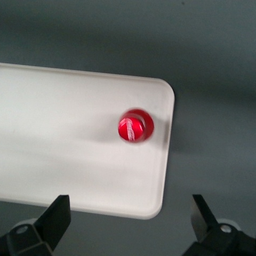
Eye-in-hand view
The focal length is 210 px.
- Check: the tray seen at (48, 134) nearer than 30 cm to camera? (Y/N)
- N.
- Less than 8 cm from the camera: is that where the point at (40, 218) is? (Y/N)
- N.
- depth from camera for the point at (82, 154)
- 42 cm.
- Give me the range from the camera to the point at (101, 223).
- 43 cm.
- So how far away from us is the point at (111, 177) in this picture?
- 42 cm.
